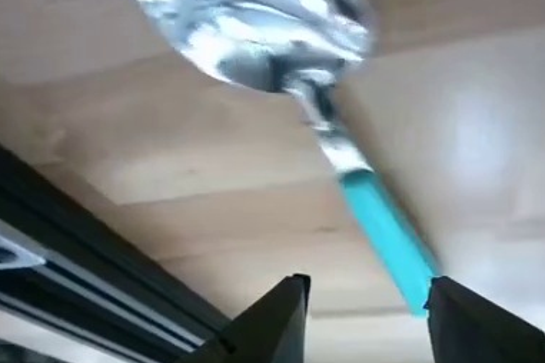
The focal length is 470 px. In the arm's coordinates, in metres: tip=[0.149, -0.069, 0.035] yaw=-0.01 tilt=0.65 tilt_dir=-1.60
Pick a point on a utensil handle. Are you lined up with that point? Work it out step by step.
Utensil handle: pixel (406, 257)
Where the gripper would land, going straight down: (370, 145)
Gap right in the image ~ 0.018 m
Gap up in the image ~ -0.052 m
Image right, in the arm's axes = (cos(yaw), sin(yaw)) = (cos(-0.01), sin(-0.01)) = (1.000, -0.010)
Image up, in the arm's axes = (-sin(yaw), cos(yaw)) = (0.010, 1.000)
Move = gap right * image right + gap up * image up = 0.018 * (1.000, -0.010) + (-0.052) * (0.010, 1.000) = (0.017, -0.052) m
Goal = tip + move = (0.149, -0.069) + (0.017, -0.052) = (0.166, -0.121) m
Distance to move = sqrt(0.017**2 + (-0.052)**2) = 0.055 m
Lined up (within 0.02 m)? 0.055 >= 0.02, so no
